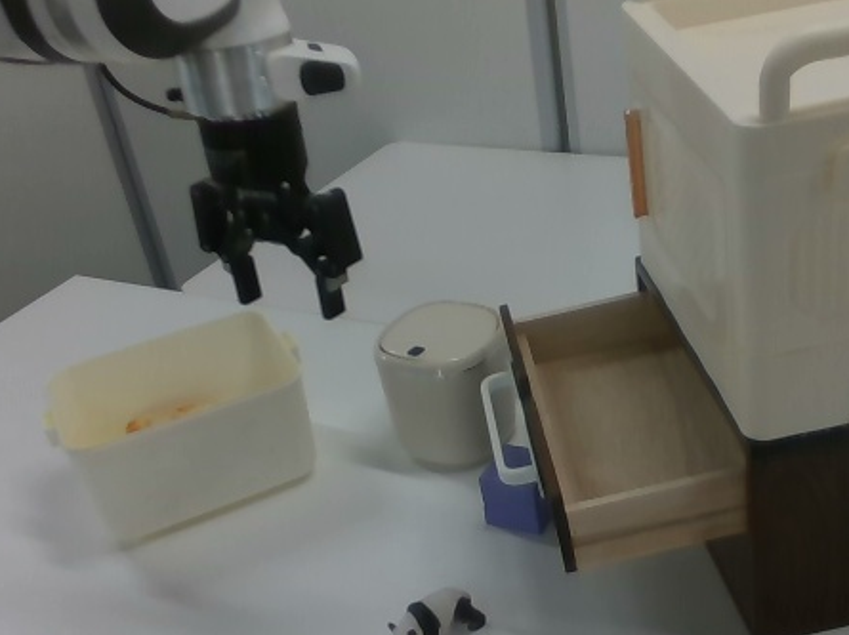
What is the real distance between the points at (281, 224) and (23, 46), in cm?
21.2
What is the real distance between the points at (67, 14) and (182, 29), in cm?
6.8
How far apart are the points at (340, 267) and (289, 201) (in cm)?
6.3
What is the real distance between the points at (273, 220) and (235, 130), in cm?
7.4
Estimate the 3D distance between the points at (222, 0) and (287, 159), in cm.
13.4
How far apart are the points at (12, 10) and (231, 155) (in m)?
0.17
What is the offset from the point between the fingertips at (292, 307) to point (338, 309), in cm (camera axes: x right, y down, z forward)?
4.3, 0.5, -3.6
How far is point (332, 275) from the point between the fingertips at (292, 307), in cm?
7.0
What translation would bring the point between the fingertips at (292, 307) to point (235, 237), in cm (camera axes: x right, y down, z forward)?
-3.9, -5.3, -3.0
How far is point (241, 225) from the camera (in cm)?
90.6
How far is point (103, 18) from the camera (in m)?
0.71
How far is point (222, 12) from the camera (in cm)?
76.6
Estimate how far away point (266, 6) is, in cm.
81.5
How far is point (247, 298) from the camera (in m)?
0.96
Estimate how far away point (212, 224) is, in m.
0.94
